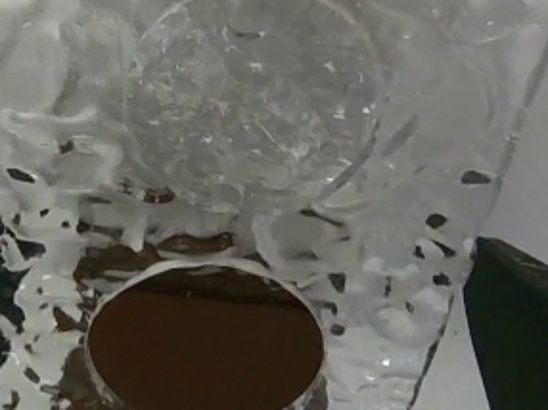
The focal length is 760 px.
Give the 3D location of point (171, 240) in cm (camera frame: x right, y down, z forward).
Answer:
(-1.6, 0.6, 12.0)

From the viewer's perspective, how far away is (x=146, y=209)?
118 mm

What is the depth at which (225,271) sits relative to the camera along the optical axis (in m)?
0.123

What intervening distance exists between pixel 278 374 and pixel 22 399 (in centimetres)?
4.4

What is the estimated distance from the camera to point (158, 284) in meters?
0.122

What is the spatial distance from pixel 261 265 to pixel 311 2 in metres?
0.042

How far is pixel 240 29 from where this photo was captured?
0.109 metres

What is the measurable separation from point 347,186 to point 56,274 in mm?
49

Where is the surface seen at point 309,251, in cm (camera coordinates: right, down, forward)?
(0.6, 0.8, 12.4)

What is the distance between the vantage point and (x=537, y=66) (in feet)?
0.545

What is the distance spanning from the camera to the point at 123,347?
0.410 feet

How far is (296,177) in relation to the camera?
0.387 feet

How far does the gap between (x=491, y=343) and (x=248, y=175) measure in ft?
0.185

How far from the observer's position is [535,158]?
18.3cm

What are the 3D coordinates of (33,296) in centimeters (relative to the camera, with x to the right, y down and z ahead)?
(-3.9, 1.5, 12.3)

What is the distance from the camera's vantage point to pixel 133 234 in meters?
0.120

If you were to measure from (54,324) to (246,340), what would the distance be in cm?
3.2
